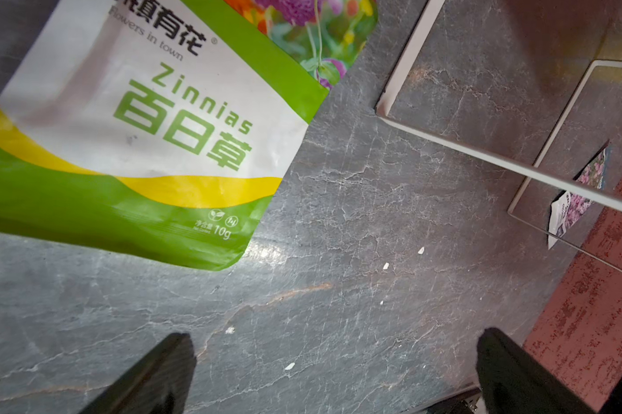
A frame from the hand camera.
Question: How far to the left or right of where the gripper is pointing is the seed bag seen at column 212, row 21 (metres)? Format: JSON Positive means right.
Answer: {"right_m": -0.051}

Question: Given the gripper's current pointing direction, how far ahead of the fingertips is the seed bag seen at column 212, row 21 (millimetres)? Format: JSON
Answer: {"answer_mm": 76}

